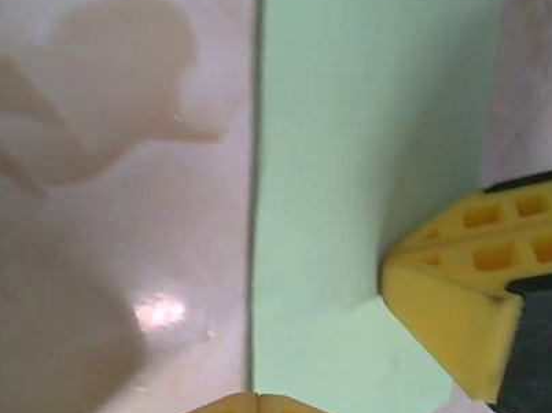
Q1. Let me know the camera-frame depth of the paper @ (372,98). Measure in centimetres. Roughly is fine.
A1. Roughly 13 centimetres from the viewpoint.

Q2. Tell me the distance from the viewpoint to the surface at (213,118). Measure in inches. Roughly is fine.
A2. That's 4 inches.

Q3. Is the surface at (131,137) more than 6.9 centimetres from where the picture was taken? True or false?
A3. true

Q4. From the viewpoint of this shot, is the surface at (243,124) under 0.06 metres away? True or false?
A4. false

